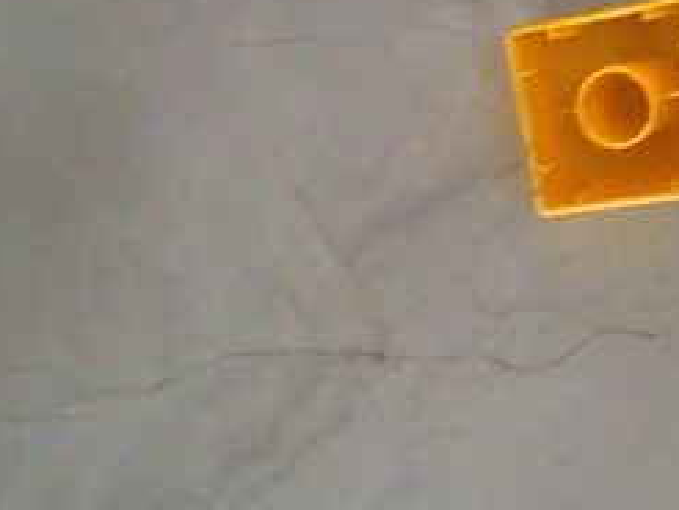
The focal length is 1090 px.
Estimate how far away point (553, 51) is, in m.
0.178
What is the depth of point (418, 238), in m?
0.181
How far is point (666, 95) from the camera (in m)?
0.167
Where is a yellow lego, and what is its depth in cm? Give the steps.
Position in the image: (633, 108)
Edges: (616, 7), (653, 202)
Apparent size = √((653 − 616)² + (202 − 7)²) = 198 px
True size ≈ 3.2 cm
Distance = focal length × true size ÷ apparent size = 1090 × 3.2 ÷ 198 = 17.6 cm
